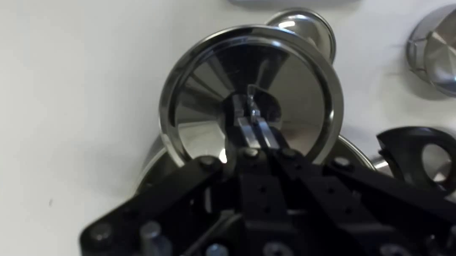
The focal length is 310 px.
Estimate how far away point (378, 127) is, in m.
0.378
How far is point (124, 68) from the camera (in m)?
0.363
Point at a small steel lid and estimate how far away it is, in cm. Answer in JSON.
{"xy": [257, 55], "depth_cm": 16.8}
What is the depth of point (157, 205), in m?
0.096
